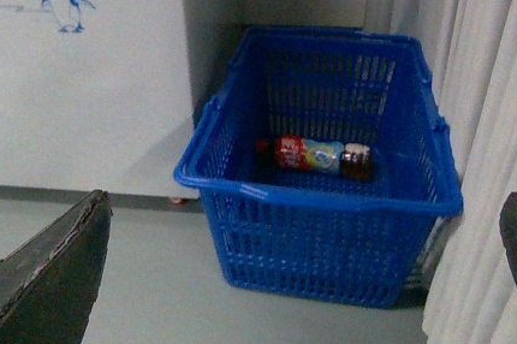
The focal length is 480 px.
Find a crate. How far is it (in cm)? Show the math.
Pixel: (295, 233)
Edge pixels: (188, 147), (456, 179)
Apparent size = √((456 − 188)² + (179 − 147)²) = 270 px
Real size ≈ 34.9 cm
Distance from the camera = focal length × real size / apparent size = 480 × 34.9 / 270 = 62.0 cm
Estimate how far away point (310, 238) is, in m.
0.66
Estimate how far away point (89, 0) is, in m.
0.65
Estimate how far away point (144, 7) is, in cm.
65.6
